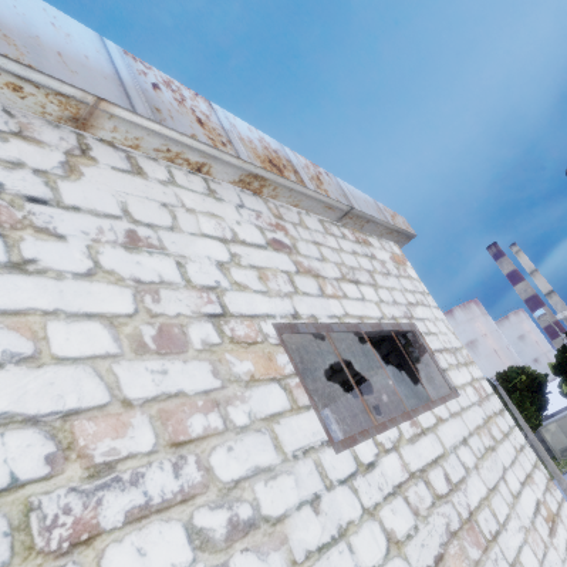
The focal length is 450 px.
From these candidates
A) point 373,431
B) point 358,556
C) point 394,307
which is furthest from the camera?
point 394,307

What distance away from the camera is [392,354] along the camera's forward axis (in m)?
7.02

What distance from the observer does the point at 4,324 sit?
6.71 ft

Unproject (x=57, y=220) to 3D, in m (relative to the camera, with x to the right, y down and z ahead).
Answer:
(-1.22, -0.34, 2.61)

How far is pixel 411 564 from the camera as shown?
286cm

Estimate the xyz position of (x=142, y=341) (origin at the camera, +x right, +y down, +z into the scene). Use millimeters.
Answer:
(-733, 310, 2492)

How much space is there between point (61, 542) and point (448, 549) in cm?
273

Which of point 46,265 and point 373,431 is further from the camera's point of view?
point 373,431

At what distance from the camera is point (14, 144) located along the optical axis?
2.75m

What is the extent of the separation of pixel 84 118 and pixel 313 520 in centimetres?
293

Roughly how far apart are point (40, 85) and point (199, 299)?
1584 mm

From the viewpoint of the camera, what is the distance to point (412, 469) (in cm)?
356

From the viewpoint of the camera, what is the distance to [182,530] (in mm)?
2002

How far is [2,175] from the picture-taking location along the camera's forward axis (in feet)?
8.34

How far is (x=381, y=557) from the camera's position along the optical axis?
2.71m

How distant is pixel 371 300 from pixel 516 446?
2796 millimetres

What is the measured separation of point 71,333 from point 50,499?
75cm

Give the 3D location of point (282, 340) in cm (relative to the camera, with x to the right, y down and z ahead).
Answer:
(0, 43, 344)

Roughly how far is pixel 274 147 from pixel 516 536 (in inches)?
181

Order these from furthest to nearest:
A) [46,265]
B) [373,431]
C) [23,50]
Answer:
1. [373,431]
2. [23,50]
3. [46,265]

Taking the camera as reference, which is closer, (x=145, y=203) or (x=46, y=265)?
(x=46, y=265)

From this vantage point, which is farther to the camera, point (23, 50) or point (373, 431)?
point (373, 431)

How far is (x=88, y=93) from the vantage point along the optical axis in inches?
120
